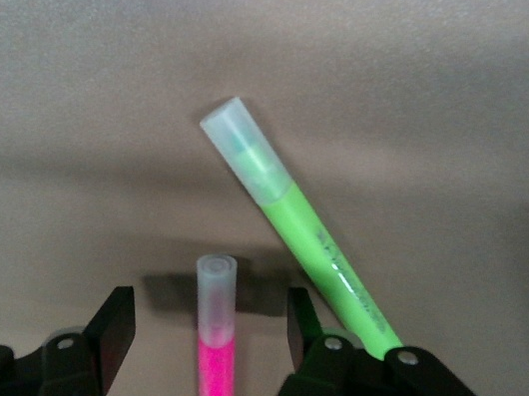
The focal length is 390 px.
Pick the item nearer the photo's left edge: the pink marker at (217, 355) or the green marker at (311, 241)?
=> The pink marker.
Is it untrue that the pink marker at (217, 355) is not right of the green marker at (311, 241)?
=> No.
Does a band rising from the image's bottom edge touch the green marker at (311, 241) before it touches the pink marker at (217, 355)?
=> No.
